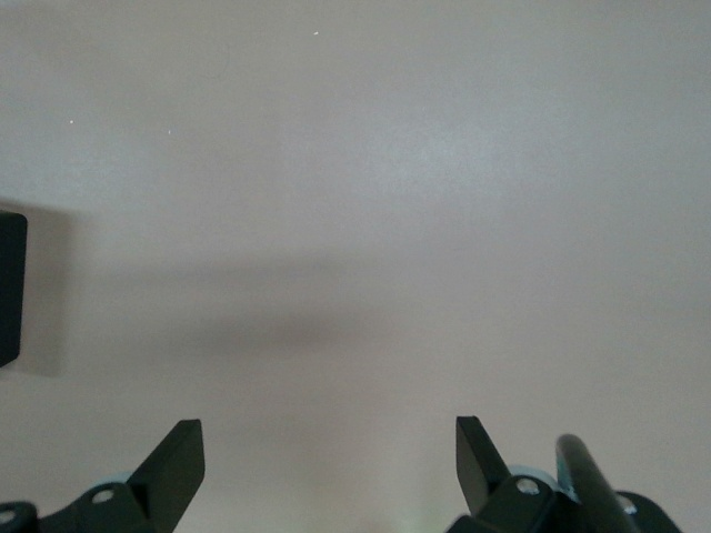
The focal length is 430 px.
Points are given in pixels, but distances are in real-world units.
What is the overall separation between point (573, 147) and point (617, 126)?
6.2 centimetres

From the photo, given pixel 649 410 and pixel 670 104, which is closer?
pixel 670 104

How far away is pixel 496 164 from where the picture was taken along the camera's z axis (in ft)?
1.92

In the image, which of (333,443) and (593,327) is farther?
(333,443)

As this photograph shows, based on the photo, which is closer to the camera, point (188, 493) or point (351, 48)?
point (188, 493)

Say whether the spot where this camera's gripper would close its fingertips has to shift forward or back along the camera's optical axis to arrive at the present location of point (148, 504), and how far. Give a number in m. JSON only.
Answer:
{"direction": "back", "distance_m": 0.049}

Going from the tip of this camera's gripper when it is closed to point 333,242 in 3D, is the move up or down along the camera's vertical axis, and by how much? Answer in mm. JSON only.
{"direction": "up", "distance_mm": 96}

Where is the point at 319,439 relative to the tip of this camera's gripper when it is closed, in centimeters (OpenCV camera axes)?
(-4.9, 20.2, 49.3)

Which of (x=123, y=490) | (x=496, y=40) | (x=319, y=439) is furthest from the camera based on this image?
(x=319, y=439)

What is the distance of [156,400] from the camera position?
657 mm

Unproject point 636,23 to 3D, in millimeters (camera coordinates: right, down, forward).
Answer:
(360, -317, 552)

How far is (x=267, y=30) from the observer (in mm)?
569

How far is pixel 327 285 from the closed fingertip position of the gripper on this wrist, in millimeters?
458

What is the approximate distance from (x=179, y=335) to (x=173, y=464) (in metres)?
0.56

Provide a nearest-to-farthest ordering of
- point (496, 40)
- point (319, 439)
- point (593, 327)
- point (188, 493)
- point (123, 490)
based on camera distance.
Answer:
point (123, 490) < point (188, 493) < point (496, 40) < point (593, 327) < point (319, 439)

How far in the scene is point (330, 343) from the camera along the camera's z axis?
633 mm

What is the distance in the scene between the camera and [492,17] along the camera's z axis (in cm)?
55.6

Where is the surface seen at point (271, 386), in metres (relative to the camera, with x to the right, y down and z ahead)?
(-0.130, 0.179, 0.646)

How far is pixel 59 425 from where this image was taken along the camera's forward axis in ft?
2.19

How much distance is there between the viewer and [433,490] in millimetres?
666

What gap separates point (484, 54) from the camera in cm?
56.4

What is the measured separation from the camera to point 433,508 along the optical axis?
2.200 feet

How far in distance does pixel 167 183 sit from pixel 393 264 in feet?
1.12

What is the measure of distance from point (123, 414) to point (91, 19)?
570 mm

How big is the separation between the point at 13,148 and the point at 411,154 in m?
0.56

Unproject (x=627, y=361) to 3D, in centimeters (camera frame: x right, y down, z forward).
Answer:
(39.2, 13.6, 62.2)

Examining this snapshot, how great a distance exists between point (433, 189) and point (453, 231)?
65 millimetres
